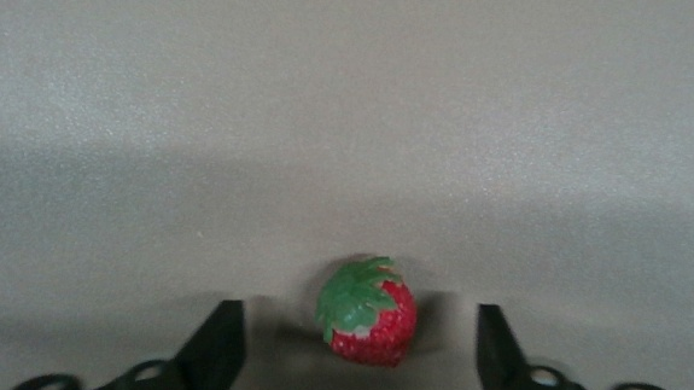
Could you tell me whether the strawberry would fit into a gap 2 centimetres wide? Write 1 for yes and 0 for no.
0
